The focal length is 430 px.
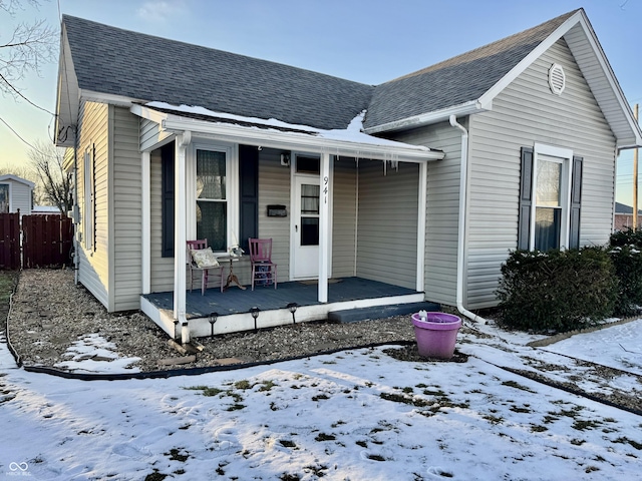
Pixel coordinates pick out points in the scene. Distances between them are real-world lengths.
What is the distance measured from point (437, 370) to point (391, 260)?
12.1 ft

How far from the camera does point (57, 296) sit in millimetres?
7508

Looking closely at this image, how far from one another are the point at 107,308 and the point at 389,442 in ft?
16.0

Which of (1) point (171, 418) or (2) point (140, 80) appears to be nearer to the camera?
(1) point (171, 418)

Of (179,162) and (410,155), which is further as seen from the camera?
(410,155)

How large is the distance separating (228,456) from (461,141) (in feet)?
17.3

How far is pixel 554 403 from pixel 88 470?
3.04 meters

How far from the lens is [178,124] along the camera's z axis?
4484 mm

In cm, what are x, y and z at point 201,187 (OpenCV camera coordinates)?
(-177, -78, 642)

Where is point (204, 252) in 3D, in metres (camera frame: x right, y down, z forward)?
(-1.65, 0.16, 6.13)

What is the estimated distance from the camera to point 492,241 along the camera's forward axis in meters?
6.57

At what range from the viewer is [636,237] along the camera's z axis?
798 cm

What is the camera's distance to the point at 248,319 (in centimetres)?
519

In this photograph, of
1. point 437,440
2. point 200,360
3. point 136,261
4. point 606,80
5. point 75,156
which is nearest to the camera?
point 437,440

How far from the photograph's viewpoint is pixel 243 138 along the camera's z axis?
5078mm

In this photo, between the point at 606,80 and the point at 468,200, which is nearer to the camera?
the point at 468,200

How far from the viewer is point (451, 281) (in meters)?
6.36

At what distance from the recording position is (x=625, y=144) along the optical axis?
27.4 feet

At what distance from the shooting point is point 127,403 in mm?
2959

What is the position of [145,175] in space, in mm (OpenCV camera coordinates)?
(-2426, -897, 6020)

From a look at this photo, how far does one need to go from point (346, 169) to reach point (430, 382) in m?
5.08

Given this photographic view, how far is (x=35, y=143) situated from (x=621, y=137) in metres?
27.2

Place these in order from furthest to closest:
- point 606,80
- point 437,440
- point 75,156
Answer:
point 75,156, point 606,80, point 437,440
